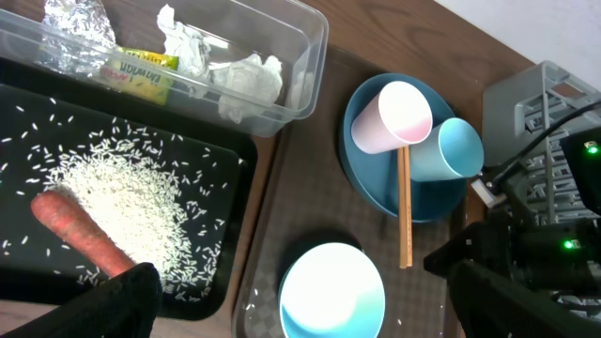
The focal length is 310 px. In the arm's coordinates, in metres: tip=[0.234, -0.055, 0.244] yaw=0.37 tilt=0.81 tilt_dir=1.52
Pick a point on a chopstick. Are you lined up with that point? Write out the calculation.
Chopstick: at (406, 163)
Where the gripper would land if lowered straight down: (206, 258)
Offset right in the picture ≈ 0.234 m
Offset up in the picture ≈ 0.119 m
Picture right, in the arm's axes = (cos(yaw), sin(yaw)) = (cos(0.37), sin(0.37)) = (0.932, 0.362)
Picture up, in the arm's axes = (-sin(yaw), cos(yaw)) = (-0.362, 0.932)
Move = offset right × picture right + offset up × picture up = 0.234 × (0.932, 0.362) + 0.119 × (-0.362, 0.932) = (0.175, 0.196) m
Target = tip + move = (0.234, -0.055) + (0.175, 0.196) = (0.409, 0.141) m
Length of the move = √(0.175² + 0.196²) = 0.263 m
Lined up (within 0.02 m)? 0.263 ≥ 0.02, so no
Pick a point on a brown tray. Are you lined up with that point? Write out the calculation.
Brown tray: at (315, 211)
Where the gripper would land if lowered straight down: (206, 258)
Offset right in the picture ≈ 0.125 m
Offset up in the picture ≈ 0.056 m
Picture right, in the arm's axes = (cos(yaw), sin(yaw)) = (cos(0.37), sin(0.37)) = (0.932, 0.362)
Picture up, in the arm's axes = (-sin(yaw), cos(yaw)) = (-0.362, 0.932)
Move = offset right × picture right + offset up × picture up = 0.125 × (0.932, 0.362) + 0.056 × (-0.362, 0.932) = (0.096, 0.097) m
Target = tip + move = (0.234, -0.055) + (0.096, 0.097) = (0.330, 0.042) m
Length of the move = √(0.096² + 0.097²) = 0.136 m
Lined up (within 0.02 m)? 0.136 ≥ 0.02, so no
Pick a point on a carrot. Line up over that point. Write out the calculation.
Carrot: at (59, 214)
Where the gripper would land if lowered straight down: (206, 258)
Offset right in the picture ≈ -0.129 m
Offset up in the picture ≈ 0.036 m
Picture right, in the arm's axes = (cos(yaw), sin(yaw)) = (cos(0.37), sin(0.37)) = (0.932, 0.362)
Picture up, in the arm's axes = (-sin(yaw), cos(yaw)) = (-0.362, 0.932)
Move = offset right × picture right + offset up × picture up = -0.129 × (0.932, 0.362) + 0.036 × (-0.362, 0.932) = (-0.133, -0.013) m
Target = tip + move = (0.234, -0.055) + (-0.133, -0.013) = (0.101, -0.068) m
Length of the move = √((-0.133)² + (-0.013)²) = 0.134 m
Lined up to begin with (within 0.02 m)? 0.134 ≥ 0.02, so no
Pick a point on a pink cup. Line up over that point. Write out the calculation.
Pink cup: at (392, 122)
Where the gripper would land if lowered straight down: (206, 258)
Offset right in the picture ≈ 0.186 m
Offset up in the picture ≈ 0.154 m
Picture right, in the arm's axes = (cos(yaw), sin(yaw)) = (cos(0.37), sin(0.37)) = (0.932, 0.362)
Picture up, in the arm's axes = (-sin(yaw), cos(yaw)) = (-0.362, 0.932)
Move = offset right × picture right + offset up × picture up = 0.186 × (0.932, 0.362) + 0.154 × (-0.362, 0.932) = (0.118, 0.211) m
Target = tip + move = (0.234, -0.055) + (0.118, 0.211) = (0.352, 0.156) m
Length of the move = √(0.118² + 0.211²) = 0.242 m
Lined up to begin with (within 0.02 m)? 0.242 ≥ 0.02, so no
